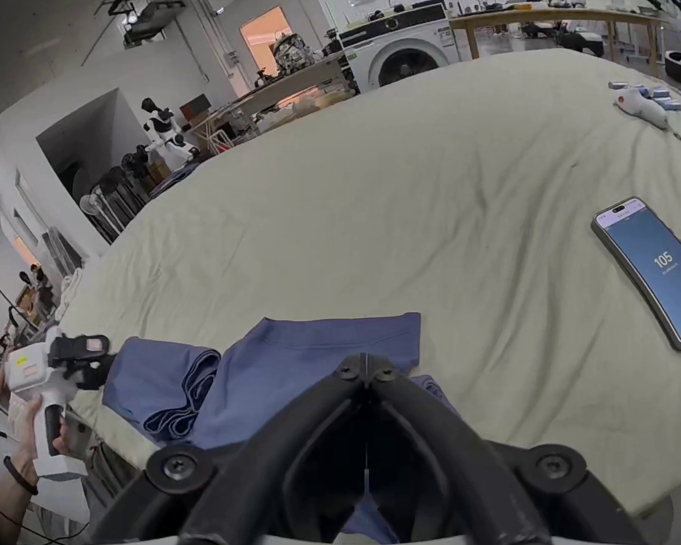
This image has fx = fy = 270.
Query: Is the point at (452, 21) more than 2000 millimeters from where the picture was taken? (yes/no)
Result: No.
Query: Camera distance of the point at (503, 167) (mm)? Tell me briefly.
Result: The range from the camera to the point at (503, 167) is 279 millimeters.
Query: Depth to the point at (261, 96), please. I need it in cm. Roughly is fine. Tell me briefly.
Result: In camera coordinates, the point at (261, 96) has a depth of 142 centimeters.
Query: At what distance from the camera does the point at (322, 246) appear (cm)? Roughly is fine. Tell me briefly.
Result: The point at (322, 246) is at a depth of 33 centimeters.
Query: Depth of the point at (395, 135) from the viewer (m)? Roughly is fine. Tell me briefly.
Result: From the lens, the point at (395, 135) is about 0.46 meters away.
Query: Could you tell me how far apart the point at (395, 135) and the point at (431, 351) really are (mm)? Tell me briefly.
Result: The point at (431, 351) lies at a distance from the point at (395, 135) of about 415 millimeters.
